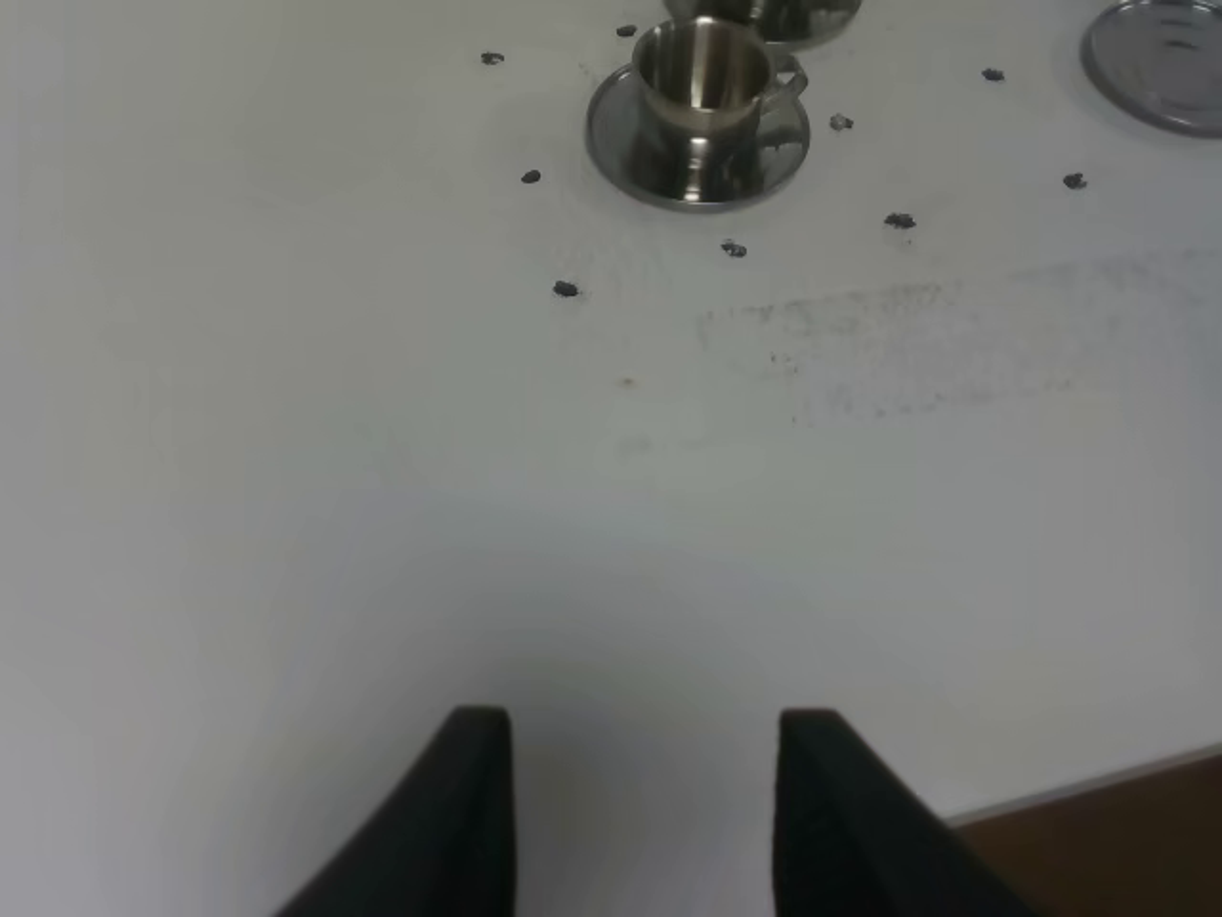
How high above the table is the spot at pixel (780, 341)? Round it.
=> 0 centimetres
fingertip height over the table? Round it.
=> 20 centimetres
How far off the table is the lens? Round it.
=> 32 centimetres
